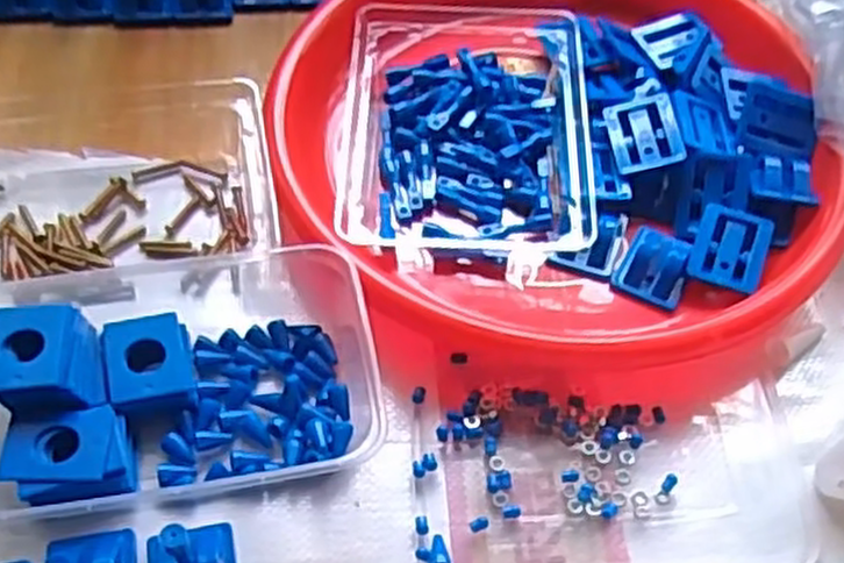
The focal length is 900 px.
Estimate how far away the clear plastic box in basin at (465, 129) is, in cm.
47.4
